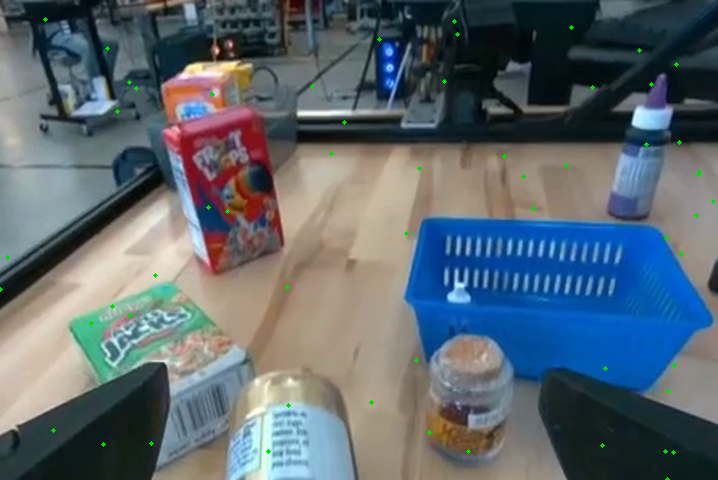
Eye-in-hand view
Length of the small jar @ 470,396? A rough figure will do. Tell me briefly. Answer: Roughly 7 centimeters at its longest.
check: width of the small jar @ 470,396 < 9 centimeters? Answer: yes
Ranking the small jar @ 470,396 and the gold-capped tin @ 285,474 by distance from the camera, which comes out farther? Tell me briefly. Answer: The small jar lies farther out.
